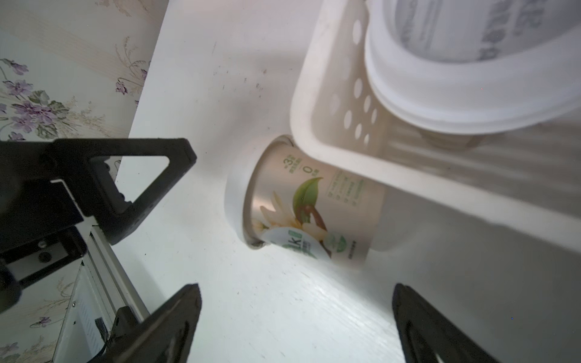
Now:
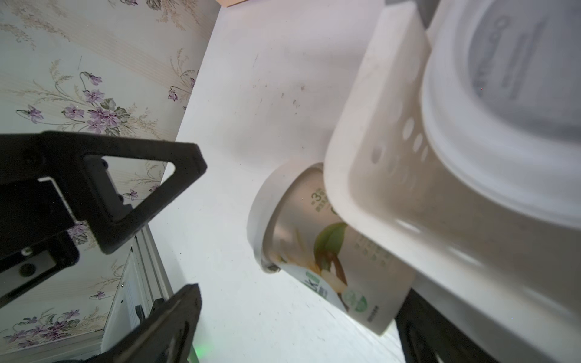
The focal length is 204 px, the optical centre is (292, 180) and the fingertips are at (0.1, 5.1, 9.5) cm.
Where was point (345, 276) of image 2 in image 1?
[324, 223]
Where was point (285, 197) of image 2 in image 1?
[258, 168]
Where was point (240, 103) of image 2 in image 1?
[202, 91]
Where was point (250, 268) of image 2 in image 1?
[225, 252]
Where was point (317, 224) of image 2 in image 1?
[292, 184]
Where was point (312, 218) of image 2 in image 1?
[287, 180]
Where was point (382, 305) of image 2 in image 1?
[358, 239]
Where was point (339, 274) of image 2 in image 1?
[318, 223]
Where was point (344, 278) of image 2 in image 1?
[324, 225]
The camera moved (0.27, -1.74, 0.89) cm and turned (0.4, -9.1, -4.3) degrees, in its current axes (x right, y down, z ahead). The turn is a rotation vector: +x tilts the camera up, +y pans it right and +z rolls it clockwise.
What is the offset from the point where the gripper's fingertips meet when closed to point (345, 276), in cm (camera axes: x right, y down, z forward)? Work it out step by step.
Same point in image 1: (324, 223)
Lens distortion: small
Corrected for the turn = (324, 223) rotated by (-0.4, 9.1, 4.3) degrees = (355, 230)
Shift in y = 230 - 276 = -46 px
Pixels from centre = 230 - 180 = 50 px
Depth = (focal length * move down - pixels from centre * move ahead) / shift = (204 * (-1.74) - 50 * 0.89) / (-46) = (-354.96 - 44.5) / (-46) = -399.46 / (-46) = 8.7 cm
Right of the camera ~ 2.3 cm
Down from the camera ~ 3.8 cm
From the fingertips = (right, down, depth) - fingertips = (2.3, 3.8, 8.7) - (0.1, 5.1, 9.5) = (2.2, -1.3, -0.8) cm
Would closing now pinch that exact spot? maybe
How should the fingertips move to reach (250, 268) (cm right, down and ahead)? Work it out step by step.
Same point in image 1: (225, 252)
Lens distortion: small
Corrected for the turn = (225, 252) rotated by (-0.4, 9.1, 4.3) degrees = (254, 247)
Shift in y = 247 - 268 = -21 px
Pixels from centre = 247 - 180 = 67 px
Depth = (focal length * move down - pixels from centre * move ahead) / shift = (204 * (-1.74) - 67 * 0.89) / (-21) = (-354.96 - 59.63) / (-21) = -414.59 / (-21) = 19.7 cm
Right of the camera ~ -4.1 cm
Down from the camera ~ 8.0 cm
From the fingertips = (right, down, depth) - fingertips = (-4.1, 8.0, 19.7) - (0.1, 5.1, 9.5) = (-4.2, 2.9, 10.2) cm
Would closing now pinch that exact spot? no
